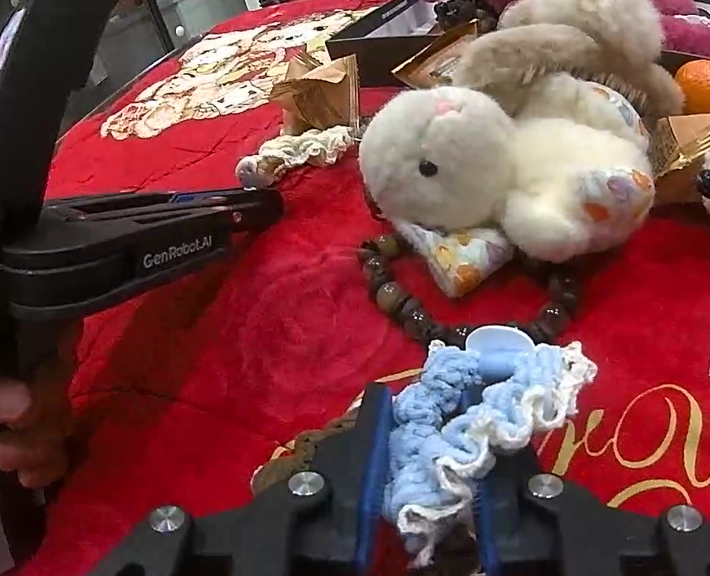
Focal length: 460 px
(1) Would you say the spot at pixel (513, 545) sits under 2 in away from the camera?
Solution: No
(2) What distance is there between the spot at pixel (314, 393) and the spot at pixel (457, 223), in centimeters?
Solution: Around 7.3 cm
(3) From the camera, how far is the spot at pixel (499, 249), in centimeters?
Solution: Around 14.7 cm
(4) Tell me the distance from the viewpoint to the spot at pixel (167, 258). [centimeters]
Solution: Around 13.1 cm
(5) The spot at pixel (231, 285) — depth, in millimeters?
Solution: Around 197 mm
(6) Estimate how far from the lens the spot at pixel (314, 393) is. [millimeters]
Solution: Around 150 mm
